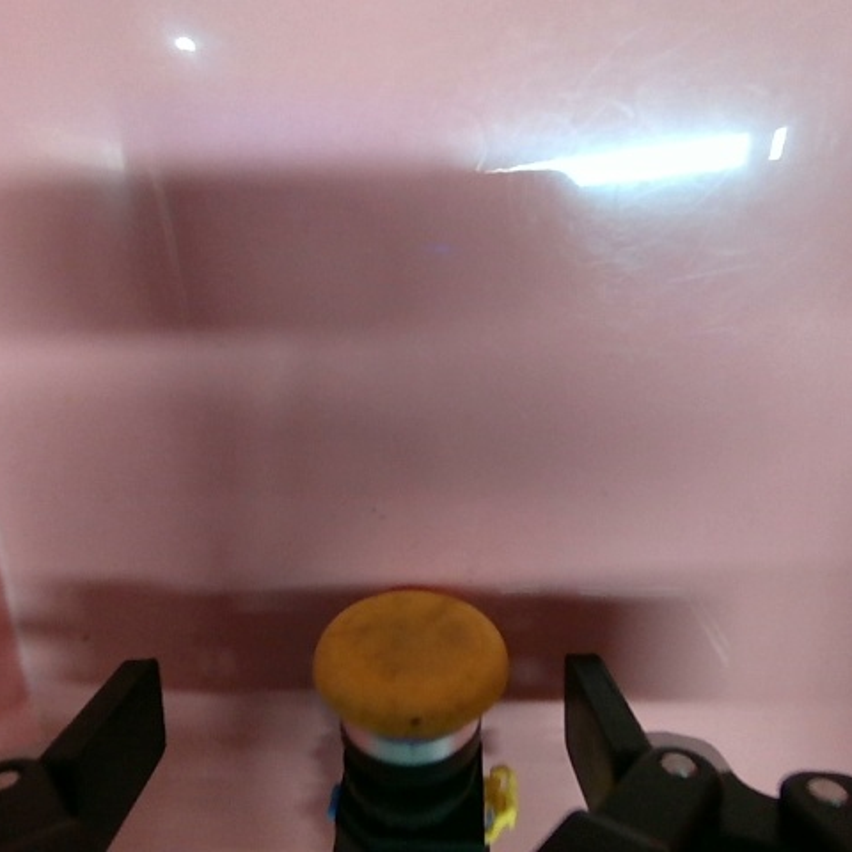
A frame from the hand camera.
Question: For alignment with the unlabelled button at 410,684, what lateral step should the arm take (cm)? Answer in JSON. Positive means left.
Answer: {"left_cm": -1.1}

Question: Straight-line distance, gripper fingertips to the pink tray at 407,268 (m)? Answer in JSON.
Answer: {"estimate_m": 0.096}

